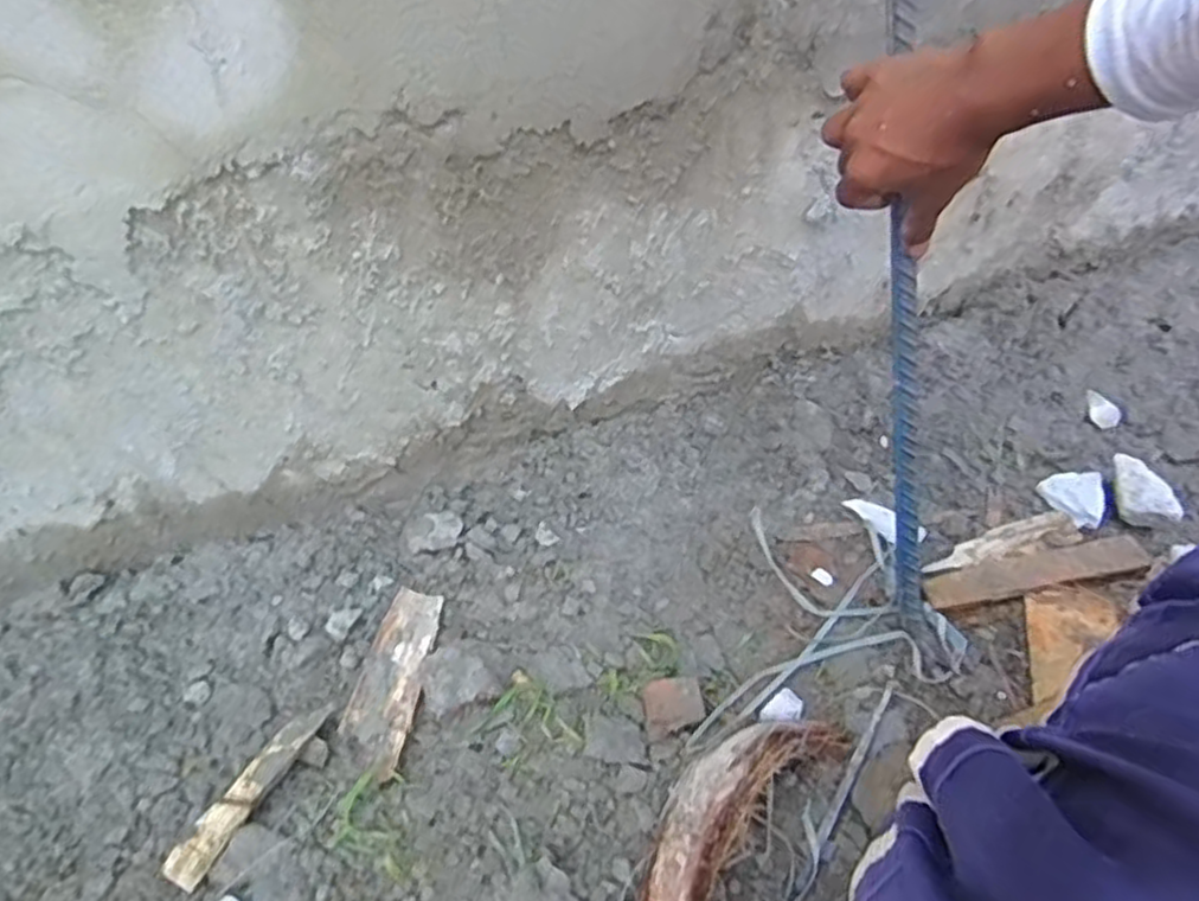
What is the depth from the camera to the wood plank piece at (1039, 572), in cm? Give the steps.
Opposite edges: (927, 596), (1145, 549)
Physical size across the view ≈ 20.4 cm
Size in pixels = sqrt((1145 - 927)^2 + (596 - 549)^2) = 223 px
Focal length ≈ 830 px
Distance = focal length * physical size / size in pixels = 830 * 20.4 / 223 = 75.9 cm
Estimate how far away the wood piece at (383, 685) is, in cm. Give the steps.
Opposite edges: (424, 594), (360, 767)
Physical size across the view ≈ 16.3 cm
Size in pixels = sqrt((424 - 360)^2 + (767 - 594)^2) = 184 px
Distance = focal length * physical size / size in pixels = 830 * 16.3 / 184 = 73.5 cm
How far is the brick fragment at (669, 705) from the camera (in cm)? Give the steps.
Opposite edges: (643, 715), (703, 699)
Physical size across the view ≈ 5.1 cm
Size in pixels = sqrt((703 - 643)^2 + (715 - 699)^2) = 62 px
Distance = focal length * physical size / size in pixels = 830 * 5.1 / 62 = 68.3 cm
